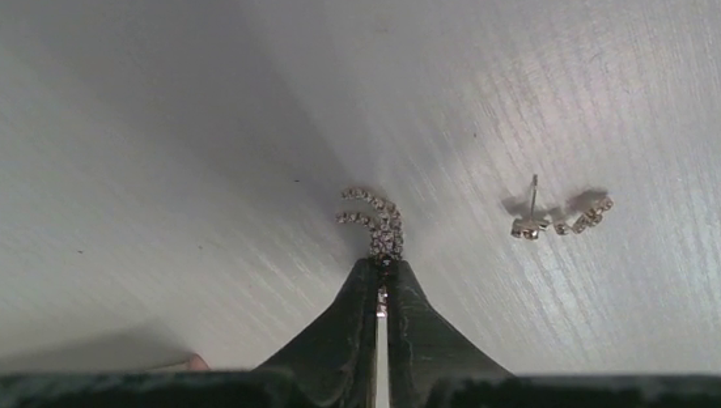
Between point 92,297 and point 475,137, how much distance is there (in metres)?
0.114

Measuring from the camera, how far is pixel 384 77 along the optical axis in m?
0.119

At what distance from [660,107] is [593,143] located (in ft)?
0.052

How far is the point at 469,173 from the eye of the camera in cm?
13.3

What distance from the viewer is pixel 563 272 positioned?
151mm

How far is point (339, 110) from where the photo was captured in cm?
12.4

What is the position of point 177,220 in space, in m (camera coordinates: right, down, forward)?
(-0.046, 0.004, 0.143)

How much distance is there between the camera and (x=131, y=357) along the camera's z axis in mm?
175

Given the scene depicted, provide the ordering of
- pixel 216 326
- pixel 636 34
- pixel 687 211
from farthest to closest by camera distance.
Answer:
pixel 216 326 > pixel 687 211 > pixel 636 34

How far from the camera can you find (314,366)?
0.259ft

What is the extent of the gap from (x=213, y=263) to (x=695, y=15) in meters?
0.126

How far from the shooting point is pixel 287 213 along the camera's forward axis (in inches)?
5.55

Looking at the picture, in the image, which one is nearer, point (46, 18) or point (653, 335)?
point (46, 18)

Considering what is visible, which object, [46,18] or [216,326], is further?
[216,326]

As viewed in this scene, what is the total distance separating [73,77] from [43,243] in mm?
51

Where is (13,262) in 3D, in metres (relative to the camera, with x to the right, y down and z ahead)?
(-0.091, 0.015, 0.152)

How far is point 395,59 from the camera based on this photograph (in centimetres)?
11.7

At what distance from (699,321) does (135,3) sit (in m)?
0.171

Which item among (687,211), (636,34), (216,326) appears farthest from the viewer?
(216,326)

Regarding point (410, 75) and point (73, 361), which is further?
point (73, 361)

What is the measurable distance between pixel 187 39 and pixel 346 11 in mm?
33

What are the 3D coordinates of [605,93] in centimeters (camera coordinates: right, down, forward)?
(5.4, -2.4, 12.0)

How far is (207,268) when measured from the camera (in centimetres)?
15.2
